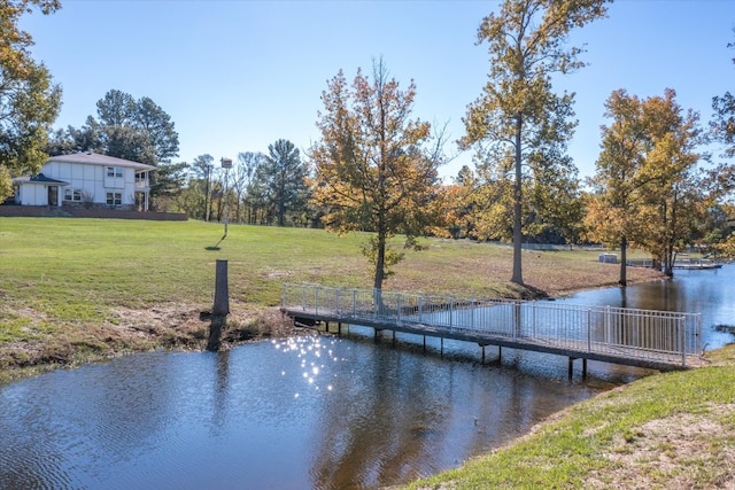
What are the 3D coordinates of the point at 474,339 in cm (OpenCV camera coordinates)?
(322, 282, 1580)

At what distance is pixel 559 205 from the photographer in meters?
29.9

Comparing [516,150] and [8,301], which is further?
[516,150]

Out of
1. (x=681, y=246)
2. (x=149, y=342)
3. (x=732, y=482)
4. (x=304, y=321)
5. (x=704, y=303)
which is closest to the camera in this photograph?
(x=732, y=482)

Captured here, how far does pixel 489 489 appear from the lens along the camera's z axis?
19.9 ft

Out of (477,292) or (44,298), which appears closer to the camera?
(44,298)

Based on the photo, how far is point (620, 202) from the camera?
39.3 m

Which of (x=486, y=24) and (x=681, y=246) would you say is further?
(x=681, y=246)

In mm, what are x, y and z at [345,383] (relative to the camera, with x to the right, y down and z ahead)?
(-564, 3499, 13266)

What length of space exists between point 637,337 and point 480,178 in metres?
18.0

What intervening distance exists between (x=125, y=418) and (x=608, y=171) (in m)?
38.9

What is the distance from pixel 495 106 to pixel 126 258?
21.5 metres

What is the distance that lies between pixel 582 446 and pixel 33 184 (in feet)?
191

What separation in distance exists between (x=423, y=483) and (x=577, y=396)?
6.65 meters

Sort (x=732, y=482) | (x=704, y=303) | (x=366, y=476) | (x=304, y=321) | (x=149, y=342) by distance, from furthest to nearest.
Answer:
1. (x=704, y=303)
2. (x=304, y=321)
3. (x=149, y=342)
4. (x=366, y=476)
5. (x=732, y=482)

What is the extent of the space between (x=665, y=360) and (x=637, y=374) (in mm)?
1474

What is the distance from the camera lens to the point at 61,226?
3900cm

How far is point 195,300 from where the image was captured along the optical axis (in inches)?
822

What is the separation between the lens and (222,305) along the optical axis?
19.3 m

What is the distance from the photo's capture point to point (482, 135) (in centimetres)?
3044

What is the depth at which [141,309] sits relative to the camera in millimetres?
18797

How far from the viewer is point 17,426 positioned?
10031mm

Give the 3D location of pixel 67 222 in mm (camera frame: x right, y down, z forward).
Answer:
(-24402, -1866, 42812)
